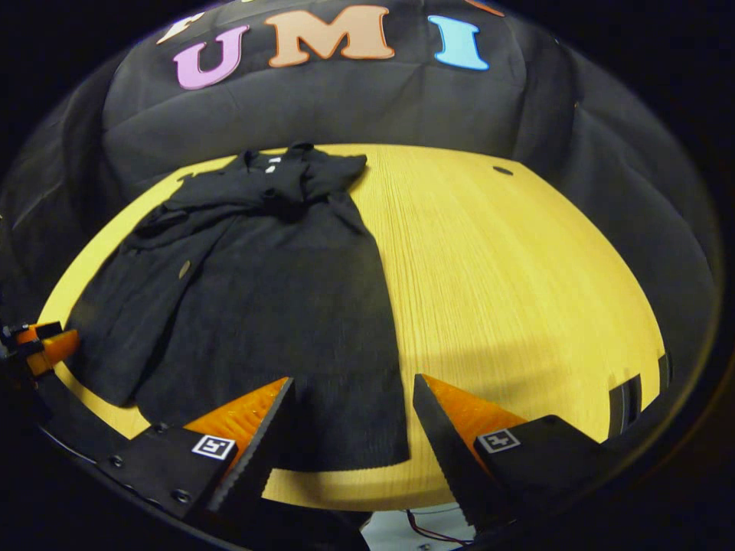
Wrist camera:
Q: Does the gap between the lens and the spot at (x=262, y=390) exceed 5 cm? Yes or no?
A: Yes
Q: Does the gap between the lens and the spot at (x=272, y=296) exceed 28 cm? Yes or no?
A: No
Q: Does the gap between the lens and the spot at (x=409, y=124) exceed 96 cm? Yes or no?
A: No
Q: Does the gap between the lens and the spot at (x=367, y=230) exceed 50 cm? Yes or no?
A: No
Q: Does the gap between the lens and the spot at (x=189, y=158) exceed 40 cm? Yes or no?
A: Yes
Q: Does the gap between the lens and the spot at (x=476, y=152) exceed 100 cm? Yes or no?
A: No
